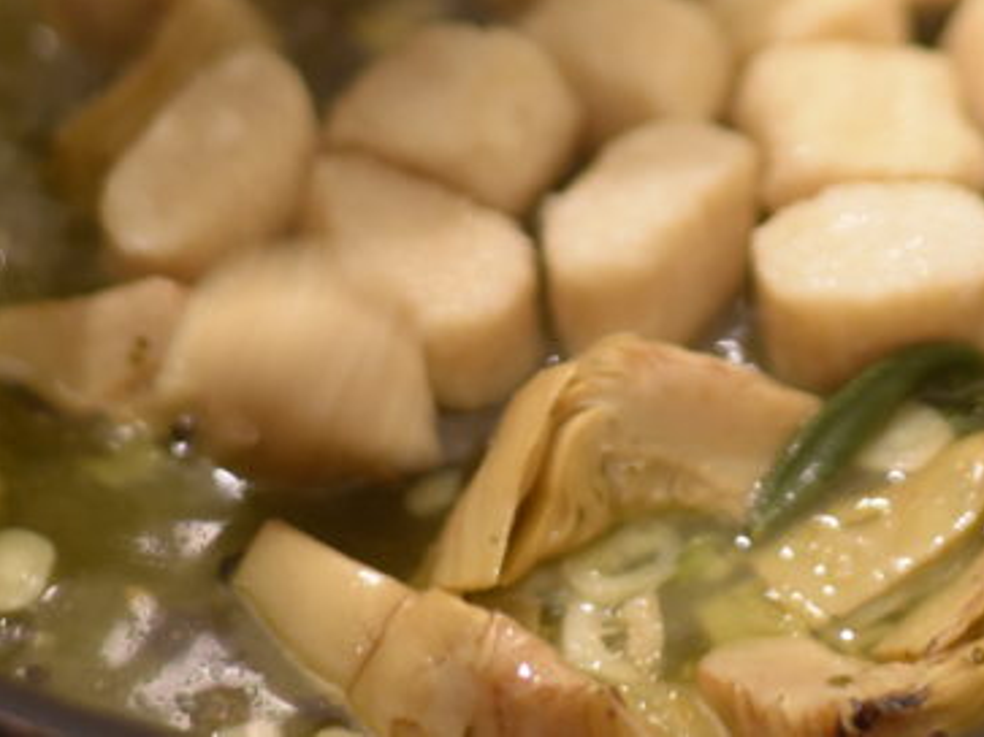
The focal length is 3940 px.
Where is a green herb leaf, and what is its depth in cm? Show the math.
Position in the image: (852, 426)
Endpoints: (744, 521), (963, 345)
Size in the image = √((963 − 744)² + (521 − 345)²) = 281 px
Physical size ≈ 3.4 cm
Depth = focal length × physical size ÷ size in the image = 3940 × 3.4 ÷ 281 = 47.7 cm
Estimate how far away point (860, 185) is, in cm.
49.7
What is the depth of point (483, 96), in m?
0.504
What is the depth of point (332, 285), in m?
0.478
